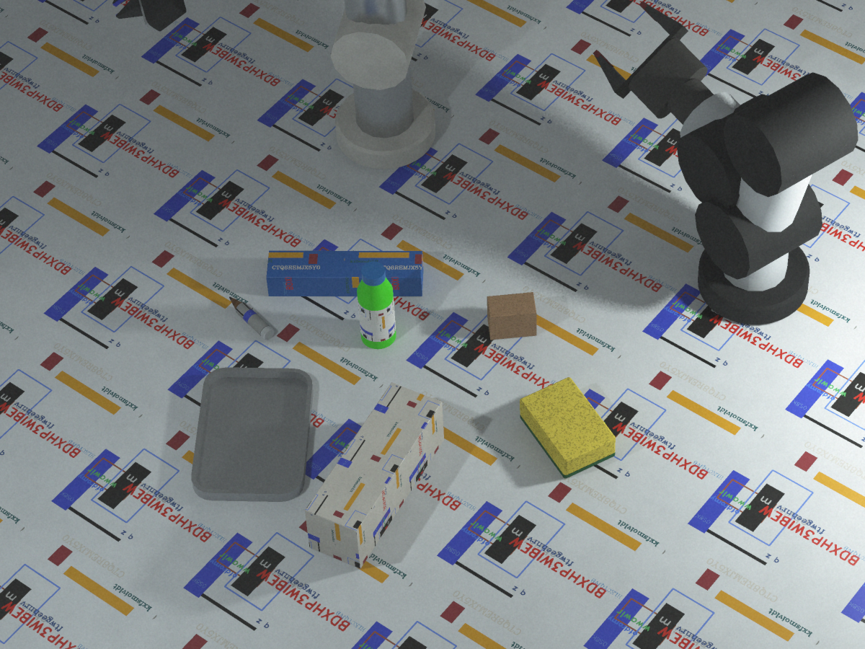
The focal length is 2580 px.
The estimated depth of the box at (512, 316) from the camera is 3.30 m.
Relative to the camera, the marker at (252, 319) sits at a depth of 3.35 m.
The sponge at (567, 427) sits 3.19 m from the camera.
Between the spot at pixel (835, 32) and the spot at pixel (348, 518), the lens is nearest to the spot at pixel (348, 518).
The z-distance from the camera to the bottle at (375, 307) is 3.27 m.
